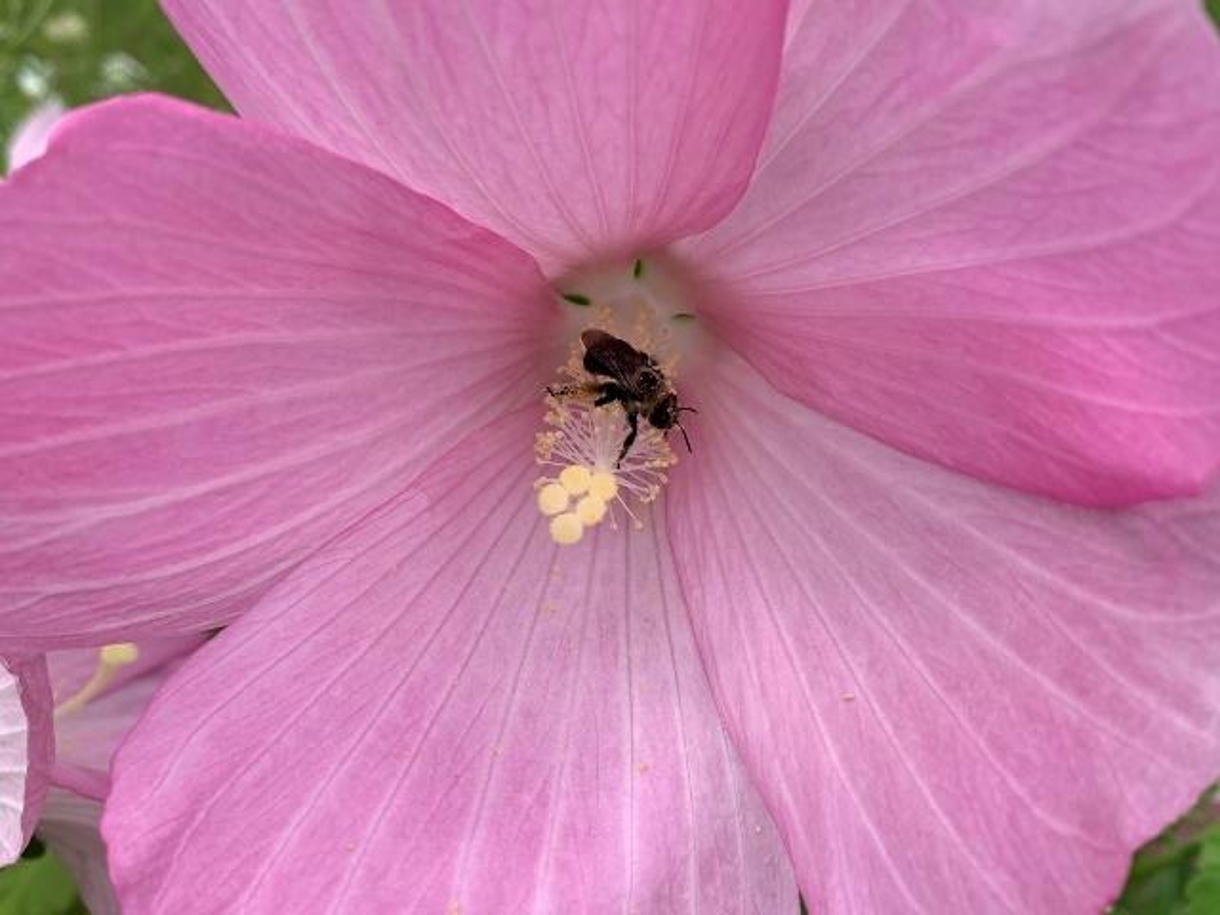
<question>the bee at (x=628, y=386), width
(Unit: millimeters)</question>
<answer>Close to 7 mm.</answer>
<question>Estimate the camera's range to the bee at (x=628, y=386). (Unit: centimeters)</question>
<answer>It's about 25.3 cm away.</answer>
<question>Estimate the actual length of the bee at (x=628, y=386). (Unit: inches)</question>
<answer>That's around 0.6 in.</answer>
